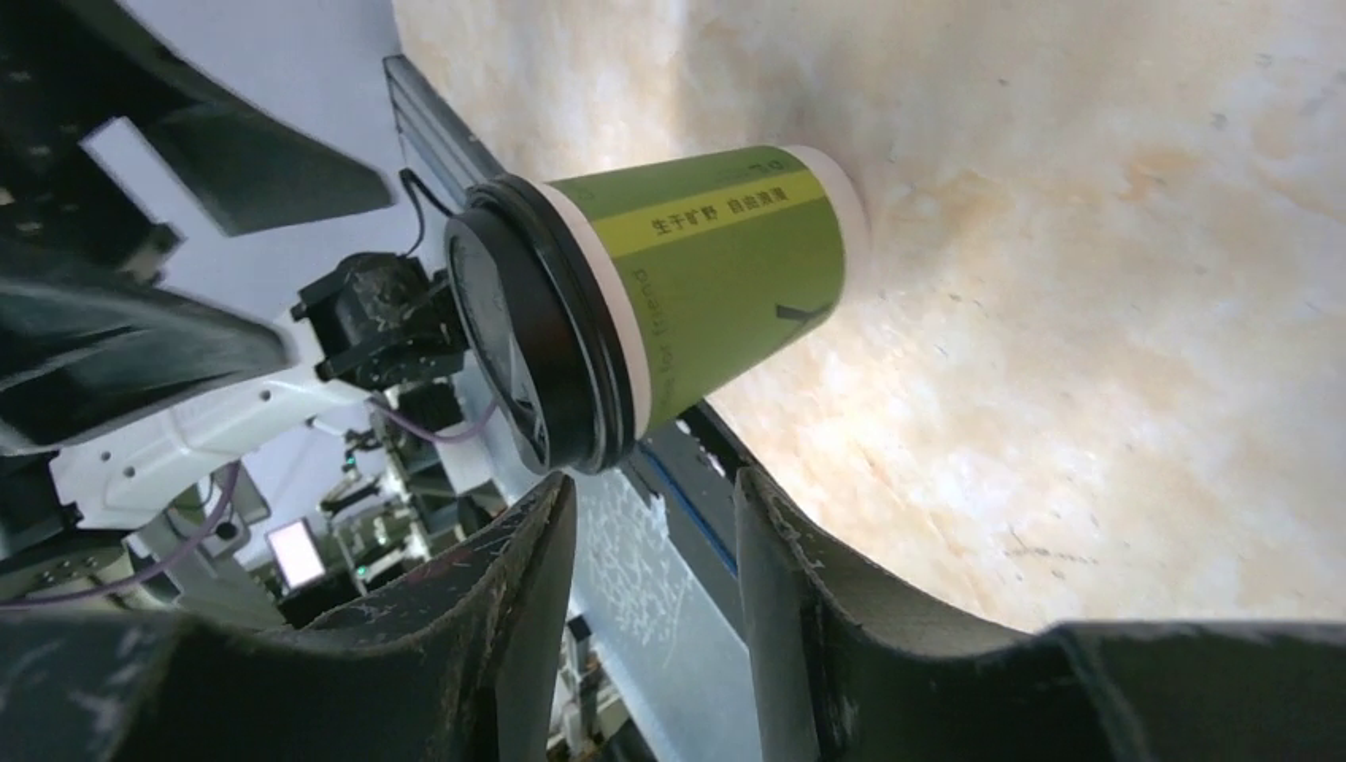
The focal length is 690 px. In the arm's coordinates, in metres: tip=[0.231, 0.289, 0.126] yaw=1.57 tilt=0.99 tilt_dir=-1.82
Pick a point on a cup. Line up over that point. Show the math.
Cup: at (716, 272)
Going straight down, the gripper lands at: (982, 323)
Error right in the image ≈ -0.042 m
Error up in the image ≈ 0.017 m
Image right, in the arm's axes = (cos(yaw), sin(yaw)) = (cos(1.57), sin(1.57)) = (0.001, 1.000)
Image up, in the arm's axes = (-sin(yaw), cos(yaw)) = (-1.000, 0.001)
Move = error right × image right + error up × image up = -0.042 × (0.001, 1.000) + 0.017 × (-1.000, 0.001) = (-0.017, -0.042) m
Target = tip + move = (0.231, 0.289) + (-0.017, -0.042) = (0.214, 0.247) m
Length of the move = √((-0.017)² + (-0.042)²) = 0.045 m
Lined up already (within 0.02 m)? 0.045 ≥ 0.02, so no
